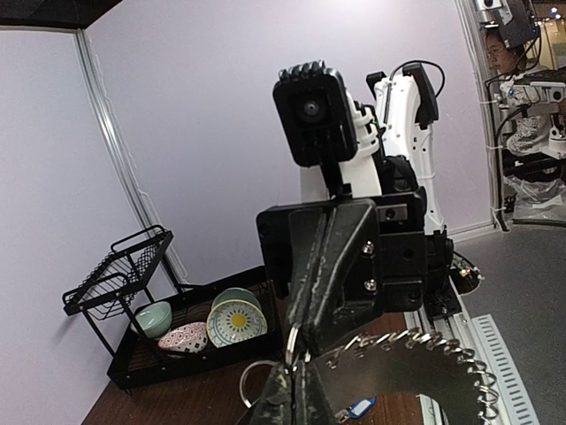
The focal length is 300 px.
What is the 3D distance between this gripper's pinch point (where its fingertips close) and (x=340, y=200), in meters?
0.104

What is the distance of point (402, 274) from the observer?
16.3cm

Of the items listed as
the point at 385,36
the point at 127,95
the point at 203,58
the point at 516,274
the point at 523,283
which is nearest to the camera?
the point at 523,283

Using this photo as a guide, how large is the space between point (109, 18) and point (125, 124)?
1.150 feet

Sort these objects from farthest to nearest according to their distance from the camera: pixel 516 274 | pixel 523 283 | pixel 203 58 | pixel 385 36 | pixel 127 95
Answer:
pixel 127 95, pixel 203 58, pixel 385 36, pixel 516 274, pixel 523 283

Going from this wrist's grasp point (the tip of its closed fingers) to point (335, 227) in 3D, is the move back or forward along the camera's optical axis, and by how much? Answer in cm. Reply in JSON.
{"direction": "forward", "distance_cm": 4.5}

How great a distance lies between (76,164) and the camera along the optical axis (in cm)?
65.9

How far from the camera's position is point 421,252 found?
158 millimetres

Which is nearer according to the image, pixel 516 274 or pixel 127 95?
pixel 516 274

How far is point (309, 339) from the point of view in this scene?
0.326 ft

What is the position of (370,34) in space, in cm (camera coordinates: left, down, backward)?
(-18.6, -43.7, -58.7)

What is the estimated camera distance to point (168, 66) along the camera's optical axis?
0.690 m

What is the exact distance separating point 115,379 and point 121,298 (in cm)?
23.1

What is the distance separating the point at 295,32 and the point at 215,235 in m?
0.613

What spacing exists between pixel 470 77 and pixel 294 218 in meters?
0.695

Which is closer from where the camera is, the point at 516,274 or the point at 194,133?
the point at 516,274

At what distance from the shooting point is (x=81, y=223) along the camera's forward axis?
0.650 metres

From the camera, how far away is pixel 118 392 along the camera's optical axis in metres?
0.538

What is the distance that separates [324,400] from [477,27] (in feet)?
2.587

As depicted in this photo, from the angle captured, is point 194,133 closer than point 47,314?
No

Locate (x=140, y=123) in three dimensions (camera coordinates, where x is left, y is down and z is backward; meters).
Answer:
(0.447, -0.287, -0.769)

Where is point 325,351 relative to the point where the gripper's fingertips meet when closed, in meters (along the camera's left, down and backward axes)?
(-0.012, -0.002, -0.013)

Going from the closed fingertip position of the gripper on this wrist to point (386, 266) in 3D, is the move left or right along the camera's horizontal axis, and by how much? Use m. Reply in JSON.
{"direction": "right", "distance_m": 0.054}

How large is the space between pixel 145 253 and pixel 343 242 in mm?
707

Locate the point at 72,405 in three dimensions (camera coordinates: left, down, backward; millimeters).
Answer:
(495, 416, -457)

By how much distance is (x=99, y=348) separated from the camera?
596mm

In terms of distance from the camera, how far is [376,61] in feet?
2.011
